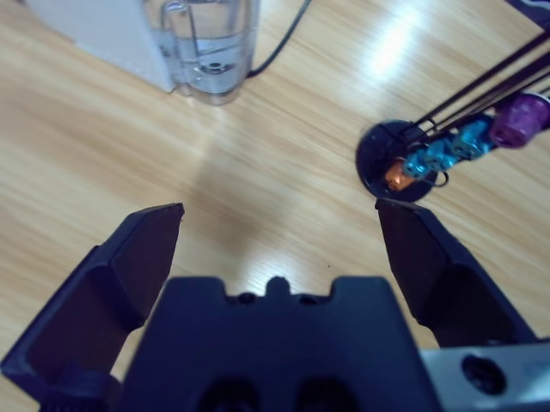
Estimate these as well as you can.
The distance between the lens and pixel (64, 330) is 6.1 cm.
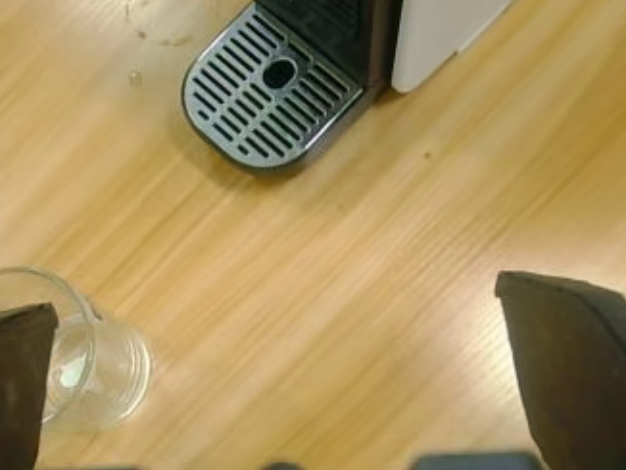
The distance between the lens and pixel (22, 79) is 36.7 cm.
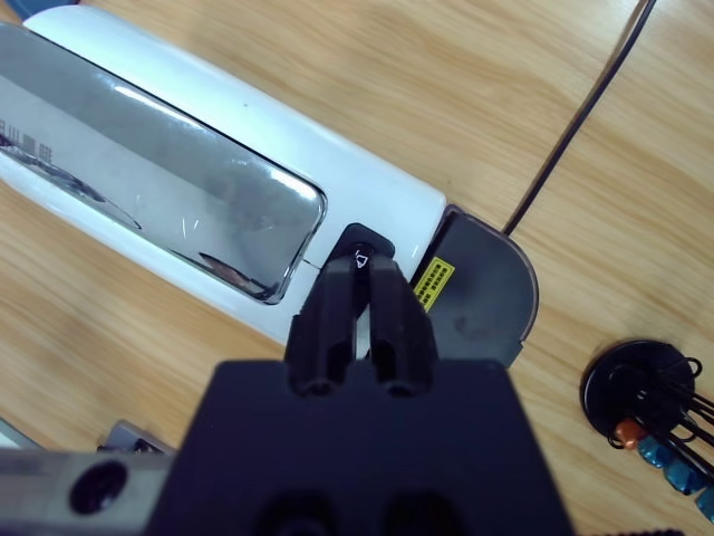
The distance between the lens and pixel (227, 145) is 12.4 cm.
